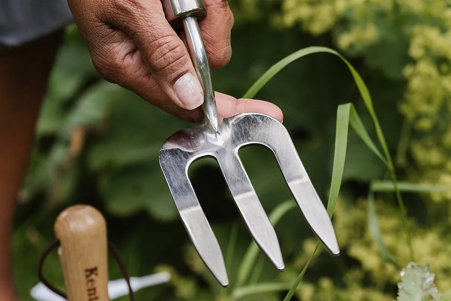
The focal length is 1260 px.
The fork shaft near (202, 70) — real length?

approx. 6.4 centimetres

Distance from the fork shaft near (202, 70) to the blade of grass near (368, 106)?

approx. 12.1 centimetres

